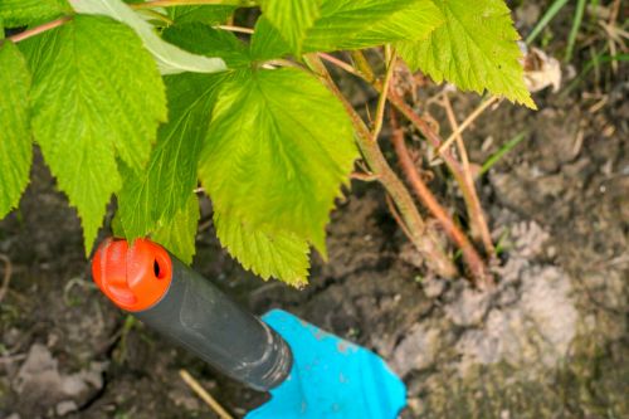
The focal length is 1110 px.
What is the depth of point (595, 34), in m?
0.76
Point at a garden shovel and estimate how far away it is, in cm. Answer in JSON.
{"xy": [248, 340], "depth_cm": 58.7}
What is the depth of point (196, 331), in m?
0.55
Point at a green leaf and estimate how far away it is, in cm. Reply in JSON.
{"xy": [93, 108], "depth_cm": 42.0}
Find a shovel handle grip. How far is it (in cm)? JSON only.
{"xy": [190, 312], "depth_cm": 54.1}
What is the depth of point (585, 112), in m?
0.74
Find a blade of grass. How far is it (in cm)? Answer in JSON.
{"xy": [501, 152], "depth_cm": 69.9}
